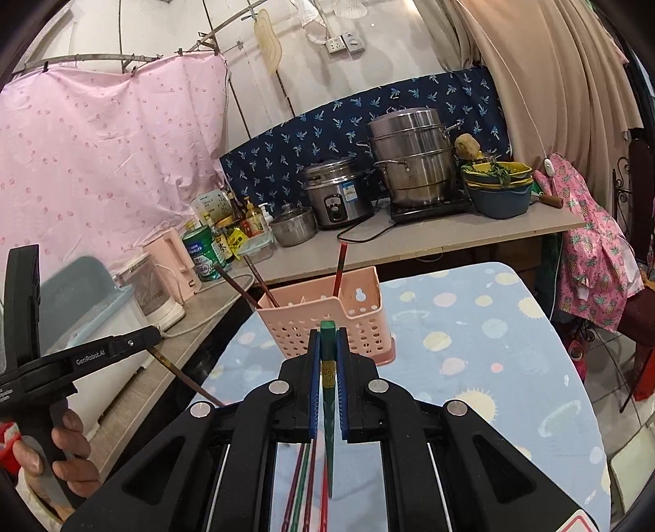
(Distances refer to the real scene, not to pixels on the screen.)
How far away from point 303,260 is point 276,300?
399 mm

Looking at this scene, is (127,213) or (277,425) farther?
(127,213)

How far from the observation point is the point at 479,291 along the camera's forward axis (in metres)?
0.44

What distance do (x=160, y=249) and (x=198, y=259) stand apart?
204 millimetres

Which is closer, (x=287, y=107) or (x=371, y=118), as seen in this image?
(x=371, y=118)

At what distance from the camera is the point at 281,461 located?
0.893 feet

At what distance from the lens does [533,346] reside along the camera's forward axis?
0.28m

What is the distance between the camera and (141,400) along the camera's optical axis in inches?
14.25

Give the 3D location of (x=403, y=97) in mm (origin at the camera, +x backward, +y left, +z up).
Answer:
(-874, -325, 776)

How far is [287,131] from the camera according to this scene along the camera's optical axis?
3.504 ft

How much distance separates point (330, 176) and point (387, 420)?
92.1cm

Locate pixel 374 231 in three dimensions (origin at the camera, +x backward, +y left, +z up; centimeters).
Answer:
(-83.4, -15.1, 14.5)

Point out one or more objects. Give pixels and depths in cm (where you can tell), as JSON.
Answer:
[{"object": "pink dotted sheet", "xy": [102, 143]}, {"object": "green chopstick", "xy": [328, 409]}, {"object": "pink holder", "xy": [300, 329], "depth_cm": 36.8}]

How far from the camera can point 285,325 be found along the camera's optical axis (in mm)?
371

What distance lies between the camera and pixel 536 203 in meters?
0.63

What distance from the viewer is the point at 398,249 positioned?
667 mm

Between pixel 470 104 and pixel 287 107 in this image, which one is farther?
pixel 287 107

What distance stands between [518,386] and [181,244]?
905mm
